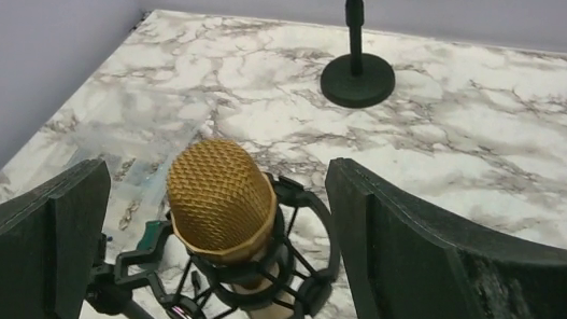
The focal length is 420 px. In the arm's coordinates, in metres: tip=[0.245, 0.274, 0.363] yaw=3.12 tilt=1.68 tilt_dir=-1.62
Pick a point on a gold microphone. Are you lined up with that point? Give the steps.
Gold microphone: at (223, 200)
Spot straight below the gripper: (243, 233)
Error right in the image ≈ -0.005 m
Error up in the image ≈ 0.006 m
Image right, in the arm's axes = (cos(yaw), sin(yaw)) = (cos(3.12), sin(3.12)) = (-1.000, 0.022)
Image up, in the arm's axes = (-sin(yaw), cos(yaw)) = (-0.022, -1.000)
Move = error right × image right + error up × image up = -0.005 × (-1.000, 0.022) + 0.006 × (-0.022, -1.000) = (0.005, -0.006) m
New position = tip + move = (0.245, 0.274) + (0.005, -0.006) = (0.250, 0.268) m
Length of the move = √(0.005² + (-0.006)²) = 0.008 m
Lined up (within 0.02 m)? 0.008 < 0.02, so yes
